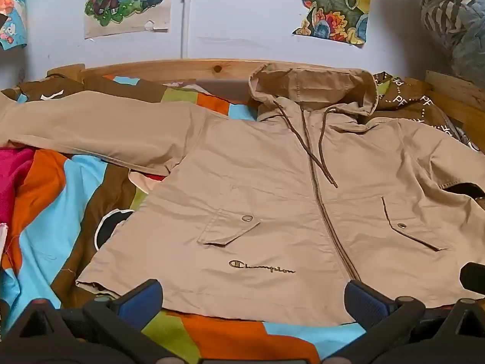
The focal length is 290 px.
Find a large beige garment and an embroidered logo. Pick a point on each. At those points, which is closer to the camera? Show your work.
Large beige garment: at (266, 214), depth: about 42.4 cm
Embroidered logo: at (241, 265), depth: about 32.5 cm
Comparison: 32.5 < 42.4
Closer: embroidered logo
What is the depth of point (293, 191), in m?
0.486
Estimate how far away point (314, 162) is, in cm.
53.9
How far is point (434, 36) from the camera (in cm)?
57.9
